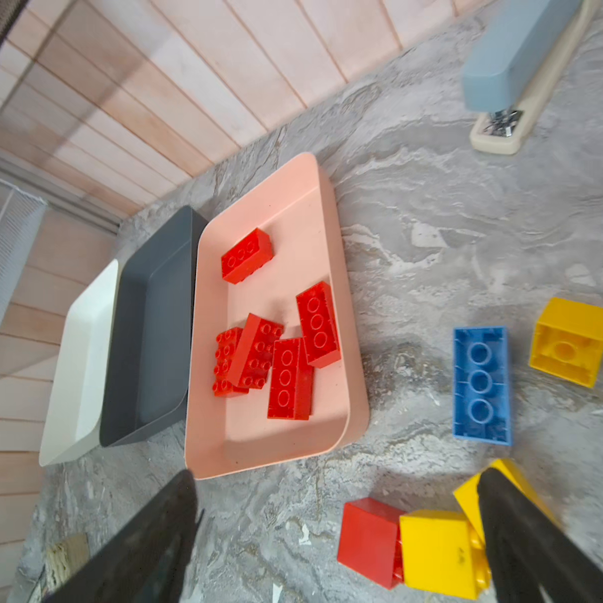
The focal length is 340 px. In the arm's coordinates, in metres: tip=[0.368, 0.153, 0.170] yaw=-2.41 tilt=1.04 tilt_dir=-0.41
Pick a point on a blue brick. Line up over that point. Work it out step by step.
Blue brick: at (482, 357)
Where the gripper would land: (479, 471)
Gap right in the picture: about 0.016 m
Gap up in the picture: about 0.062 m
Picture right, in the arm's axes = (cos(yaw), sin(yaw)) = (cos(-2.41), sin(-2.41)) = (-0.744, -0.668)
Picture up, in the arm's axes = (-sin(yaw), cos(yaw)) = (0.668, -0.744)
Move = gap right * picture right + gap up * picture up = 0.016 * (-0.744, -0.668) + 0.062 * (0.668, -0.744) = (0.030, -0.057) m
New position = tip + move = (0.368, 0.153) + (0.030, -0.057) = (0.398, 0.096) m
Length of the move = sqrt(0.030^2 + (-0.057)^2) = 0.064 m
Lined up before moving (within 0.02 m)? 0.064 >= 0.02, so no
